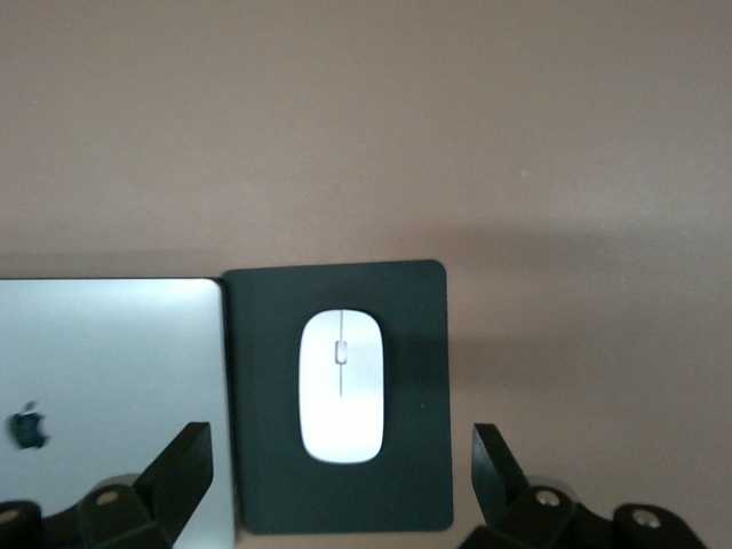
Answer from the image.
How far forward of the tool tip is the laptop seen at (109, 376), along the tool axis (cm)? Roughly 15.2 centimetres.
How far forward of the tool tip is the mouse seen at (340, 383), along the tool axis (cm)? Roughly 14.0 centimetres.
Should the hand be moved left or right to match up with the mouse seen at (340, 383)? Left.
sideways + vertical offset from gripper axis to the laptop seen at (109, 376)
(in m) 0.178 metres left; 0.022 metres down.
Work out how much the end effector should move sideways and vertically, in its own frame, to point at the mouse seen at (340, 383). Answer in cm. 1.0 centimetres left; 2.2 centimetres down.
